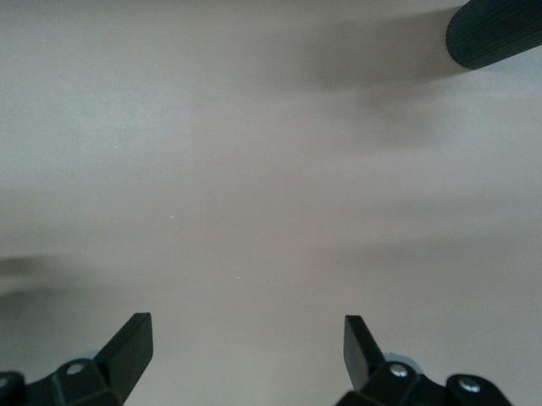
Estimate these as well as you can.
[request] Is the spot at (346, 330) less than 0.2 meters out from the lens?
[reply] Yes.
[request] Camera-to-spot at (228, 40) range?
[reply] 0.497 meters.
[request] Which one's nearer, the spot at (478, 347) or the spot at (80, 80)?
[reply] The spot at (80, 80).
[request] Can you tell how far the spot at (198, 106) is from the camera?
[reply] 0.515 meters.
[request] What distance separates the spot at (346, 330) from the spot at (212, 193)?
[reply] 0.428 meters.
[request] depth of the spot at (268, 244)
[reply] 0.555 meters.
